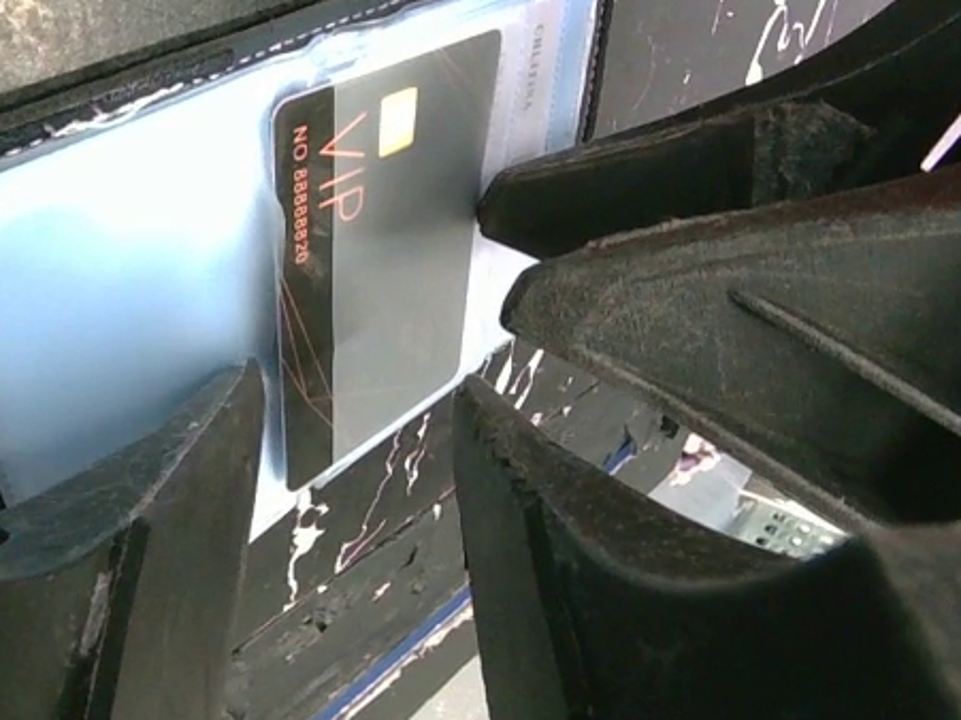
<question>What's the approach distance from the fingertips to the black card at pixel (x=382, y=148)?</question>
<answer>About 2.7 cm</answer>
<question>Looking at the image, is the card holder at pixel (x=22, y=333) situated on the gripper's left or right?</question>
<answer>Left</answer>
